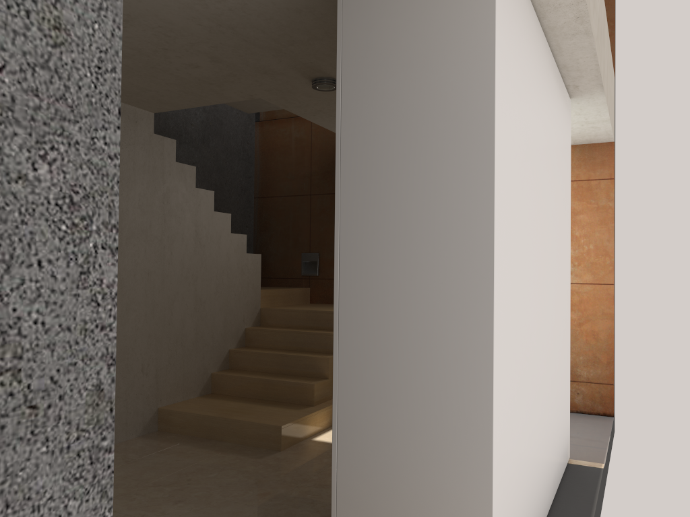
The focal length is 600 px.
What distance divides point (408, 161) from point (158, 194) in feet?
10.2

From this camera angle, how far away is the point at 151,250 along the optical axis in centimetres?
466

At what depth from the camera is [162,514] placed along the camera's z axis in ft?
10.2

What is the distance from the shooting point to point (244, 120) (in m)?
7.09

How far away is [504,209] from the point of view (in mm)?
2134

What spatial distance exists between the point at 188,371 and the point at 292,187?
2.77 meters

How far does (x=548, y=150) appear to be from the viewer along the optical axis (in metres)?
3.14

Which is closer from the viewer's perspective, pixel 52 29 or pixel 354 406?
pixel 52 29

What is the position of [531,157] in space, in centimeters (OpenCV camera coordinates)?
(84, -45, 267)

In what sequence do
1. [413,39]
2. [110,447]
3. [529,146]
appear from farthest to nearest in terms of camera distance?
[529,146] > [413,39] > [110,447]

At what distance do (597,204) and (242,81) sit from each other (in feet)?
11.5

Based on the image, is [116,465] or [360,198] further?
[116,465]

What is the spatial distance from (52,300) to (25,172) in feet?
0.17

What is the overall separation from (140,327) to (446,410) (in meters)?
3.15

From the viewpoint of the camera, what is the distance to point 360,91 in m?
2.22

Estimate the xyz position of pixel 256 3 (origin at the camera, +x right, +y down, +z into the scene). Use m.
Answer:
(-0.40, -1.17, 2.73)

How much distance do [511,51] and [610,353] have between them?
4.06 metres

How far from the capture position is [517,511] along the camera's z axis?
2373 millimetres

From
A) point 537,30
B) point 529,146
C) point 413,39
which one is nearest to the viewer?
point 413,39

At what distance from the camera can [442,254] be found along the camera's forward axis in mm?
2071

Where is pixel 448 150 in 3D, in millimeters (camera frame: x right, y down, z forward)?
(358, -374, 2069)

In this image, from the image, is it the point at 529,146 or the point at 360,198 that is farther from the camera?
the point at 529,146

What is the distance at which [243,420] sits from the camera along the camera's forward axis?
172 inches
